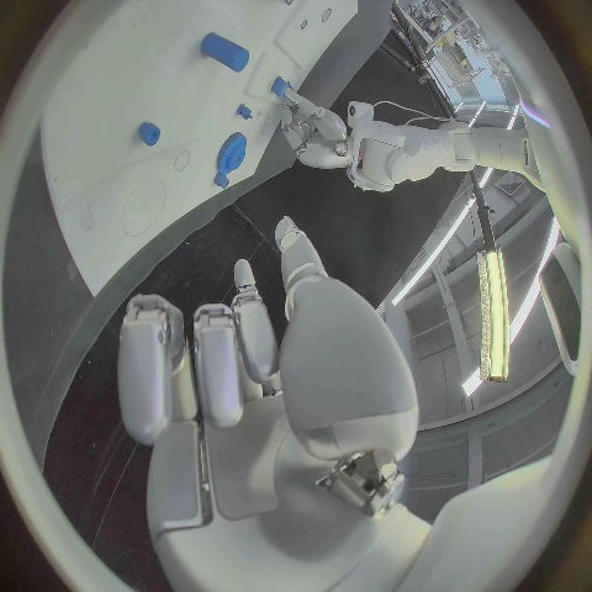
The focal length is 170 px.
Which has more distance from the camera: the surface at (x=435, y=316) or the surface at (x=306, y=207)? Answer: surface at (x=435, y=316)
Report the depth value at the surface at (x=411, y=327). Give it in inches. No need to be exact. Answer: 98
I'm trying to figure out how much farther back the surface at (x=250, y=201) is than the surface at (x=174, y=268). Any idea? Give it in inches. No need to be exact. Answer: 10
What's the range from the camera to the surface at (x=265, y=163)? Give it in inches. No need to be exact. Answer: 16
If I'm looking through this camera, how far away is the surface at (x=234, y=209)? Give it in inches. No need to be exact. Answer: 30
